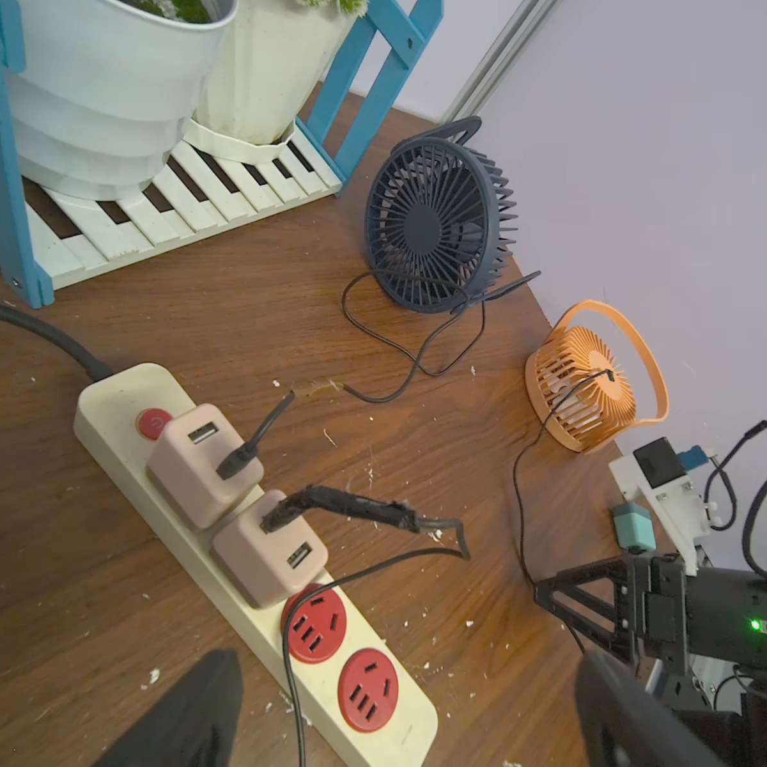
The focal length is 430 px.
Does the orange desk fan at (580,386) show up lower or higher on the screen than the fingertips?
Higher
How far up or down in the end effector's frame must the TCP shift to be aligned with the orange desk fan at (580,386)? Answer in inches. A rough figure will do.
Down 4 inches
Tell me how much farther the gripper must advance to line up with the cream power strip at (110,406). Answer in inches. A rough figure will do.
Roughly 5 inches
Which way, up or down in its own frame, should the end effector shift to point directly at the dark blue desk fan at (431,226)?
Up
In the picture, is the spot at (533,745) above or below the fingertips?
Below
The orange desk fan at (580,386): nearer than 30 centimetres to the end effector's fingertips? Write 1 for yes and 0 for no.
0
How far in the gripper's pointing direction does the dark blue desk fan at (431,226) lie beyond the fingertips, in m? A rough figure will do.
Roughly 0.34 metres
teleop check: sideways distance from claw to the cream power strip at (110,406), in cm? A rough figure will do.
Left 15 centimetres
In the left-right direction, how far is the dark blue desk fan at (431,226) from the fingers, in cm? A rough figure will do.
Right 2 centimetres
